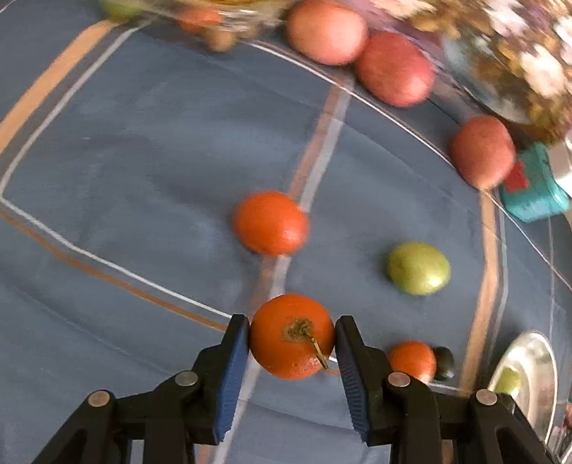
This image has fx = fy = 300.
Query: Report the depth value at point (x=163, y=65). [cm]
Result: 19 cm.
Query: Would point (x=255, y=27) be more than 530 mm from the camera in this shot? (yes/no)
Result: No.
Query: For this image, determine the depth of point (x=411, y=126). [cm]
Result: 27 cm.
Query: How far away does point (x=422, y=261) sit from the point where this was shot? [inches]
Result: 7 in.
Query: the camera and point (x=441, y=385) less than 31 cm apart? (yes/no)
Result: Yes.
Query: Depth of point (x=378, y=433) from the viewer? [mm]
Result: 58 mm.
